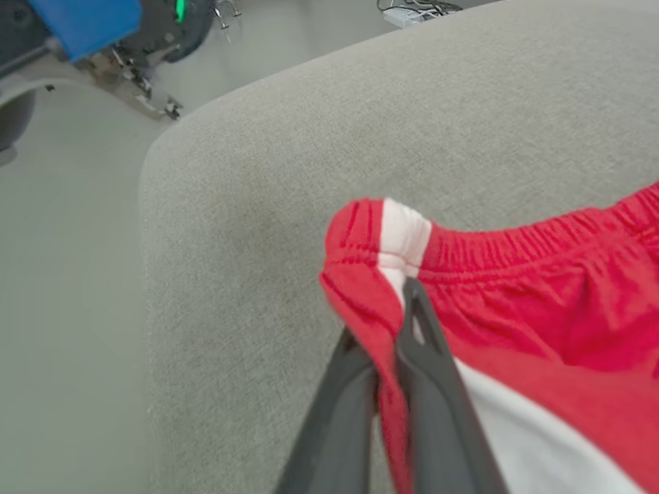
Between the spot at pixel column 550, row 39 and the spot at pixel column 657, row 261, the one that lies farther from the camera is the spot at pixel column 550, row 39.
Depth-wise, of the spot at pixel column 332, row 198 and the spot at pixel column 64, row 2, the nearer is the spot at pixel column 64, row 2.
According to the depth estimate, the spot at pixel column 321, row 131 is 27.2 cm from the camera.
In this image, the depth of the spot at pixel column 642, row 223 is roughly 14.6 cm.
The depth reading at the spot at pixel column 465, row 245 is 15.0 cm.
